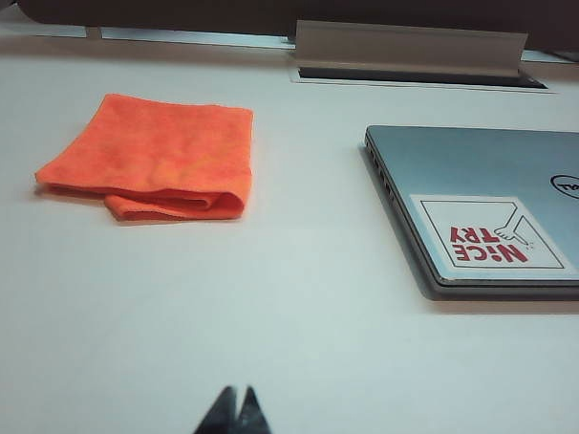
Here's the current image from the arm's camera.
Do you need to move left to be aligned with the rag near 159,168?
yes
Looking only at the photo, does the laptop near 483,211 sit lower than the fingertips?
no
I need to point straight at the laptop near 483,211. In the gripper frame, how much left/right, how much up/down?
right: 16.4 cm, down: 7.2 cm
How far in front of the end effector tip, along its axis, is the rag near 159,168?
about 28.2 cm
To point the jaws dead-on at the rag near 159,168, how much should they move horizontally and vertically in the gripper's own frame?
left: 9.7 cm, down: 5.3 cm
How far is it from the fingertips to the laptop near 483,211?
about 29.9 cm
